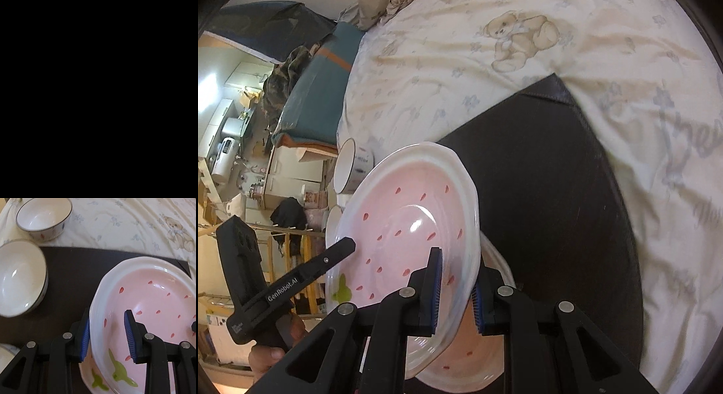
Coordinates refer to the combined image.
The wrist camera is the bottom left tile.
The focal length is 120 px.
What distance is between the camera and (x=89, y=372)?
0.297 feet

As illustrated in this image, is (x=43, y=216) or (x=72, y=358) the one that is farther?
(x=43, y=216)

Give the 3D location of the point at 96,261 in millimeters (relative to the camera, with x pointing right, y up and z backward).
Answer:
(-3, 66, -228)

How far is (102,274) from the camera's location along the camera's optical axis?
224 mm

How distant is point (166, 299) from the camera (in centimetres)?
15.4

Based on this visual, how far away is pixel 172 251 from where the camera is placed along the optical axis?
0.270m

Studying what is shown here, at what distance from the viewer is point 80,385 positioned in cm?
18.0

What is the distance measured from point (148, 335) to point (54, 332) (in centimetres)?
16.0

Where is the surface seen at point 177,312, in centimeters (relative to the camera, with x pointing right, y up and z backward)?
(11.6, -2.8, -15.4)

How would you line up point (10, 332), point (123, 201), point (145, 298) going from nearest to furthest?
1. point (145, 298)
2. point (10, 332)
3. point (123, 201)

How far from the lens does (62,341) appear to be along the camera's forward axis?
0.252 ft

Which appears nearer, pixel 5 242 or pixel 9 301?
pixel 9 301

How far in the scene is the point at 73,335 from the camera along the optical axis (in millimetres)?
83

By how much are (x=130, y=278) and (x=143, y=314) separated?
4.8 centimetres

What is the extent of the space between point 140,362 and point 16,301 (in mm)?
195

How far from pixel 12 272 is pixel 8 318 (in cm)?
8.4

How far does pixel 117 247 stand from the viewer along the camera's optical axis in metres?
0.242
